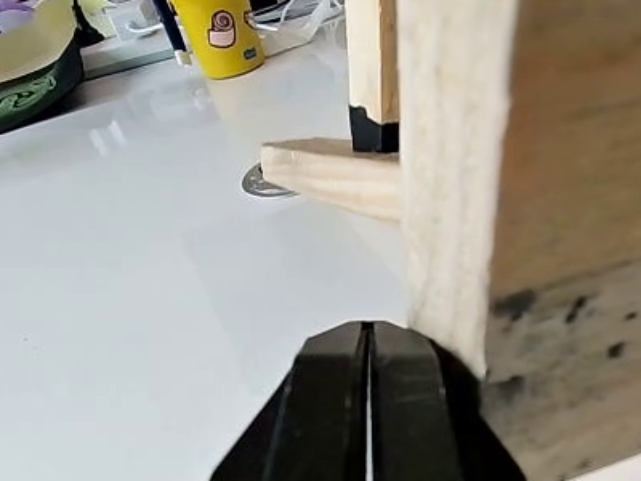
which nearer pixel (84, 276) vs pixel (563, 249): pixel (563, 249)
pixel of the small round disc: (260, 181)
